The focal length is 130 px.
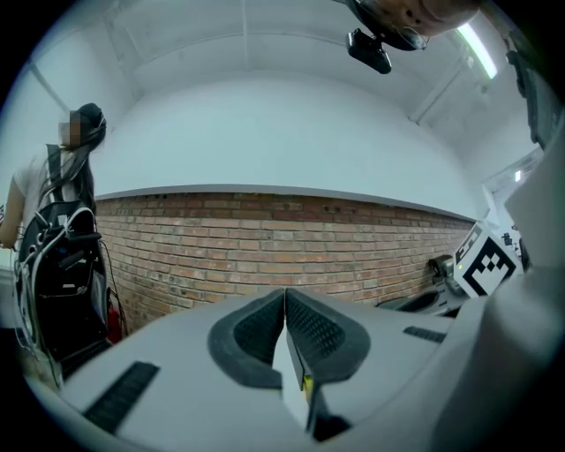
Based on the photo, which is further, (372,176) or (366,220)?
(366,220)

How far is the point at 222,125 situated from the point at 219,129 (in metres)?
0.04

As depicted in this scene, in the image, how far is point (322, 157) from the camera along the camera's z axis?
69.7cm

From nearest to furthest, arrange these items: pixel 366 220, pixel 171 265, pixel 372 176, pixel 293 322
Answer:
pixel 293 322, pixel 171 265, pixel 372 176, pixel 366 220

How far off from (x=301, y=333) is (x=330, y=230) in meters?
0.72

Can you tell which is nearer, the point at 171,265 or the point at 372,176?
the point at 171,265

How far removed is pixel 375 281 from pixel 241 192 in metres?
0.96

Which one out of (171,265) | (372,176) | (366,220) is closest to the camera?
(171,265)

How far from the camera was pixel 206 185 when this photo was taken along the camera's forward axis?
61.8 cm

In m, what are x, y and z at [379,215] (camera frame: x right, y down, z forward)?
(0.659, -0.064, 0.807)

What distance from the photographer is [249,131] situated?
70.2 centimetres

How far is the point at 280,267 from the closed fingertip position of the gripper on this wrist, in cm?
59.0

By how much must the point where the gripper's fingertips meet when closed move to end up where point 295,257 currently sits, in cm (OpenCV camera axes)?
(5.4, 11.8, 58.5)

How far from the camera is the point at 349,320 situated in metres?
0.06

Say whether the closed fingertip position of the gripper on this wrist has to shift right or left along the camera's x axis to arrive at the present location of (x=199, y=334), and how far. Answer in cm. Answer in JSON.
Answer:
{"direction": "left", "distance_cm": 4.5}

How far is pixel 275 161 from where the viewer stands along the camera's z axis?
2.176 feet

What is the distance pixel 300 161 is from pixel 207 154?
1.740 ft

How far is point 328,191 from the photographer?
2.201 feet

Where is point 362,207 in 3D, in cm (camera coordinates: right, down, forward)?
(52.1, -11.5, 80.6)

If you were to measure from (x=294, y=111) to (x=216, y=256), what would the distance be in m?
1.08

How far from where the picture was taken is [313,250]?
71.2 centimetres

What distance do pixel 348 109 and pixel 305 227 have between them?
1.13m

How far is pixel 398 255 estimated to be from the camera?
0.75 m

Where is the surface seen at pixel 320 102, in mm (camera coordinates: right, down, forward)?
(301, -1016, 855)

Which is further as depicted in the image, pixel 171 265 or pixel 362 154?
pixel 362 154

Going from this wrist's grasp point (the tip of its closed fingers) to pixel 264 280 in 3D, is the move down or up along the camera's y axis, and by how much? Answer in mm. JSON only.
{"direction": "down", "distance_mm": 231}

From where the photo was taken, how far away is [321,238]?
0.73 metres
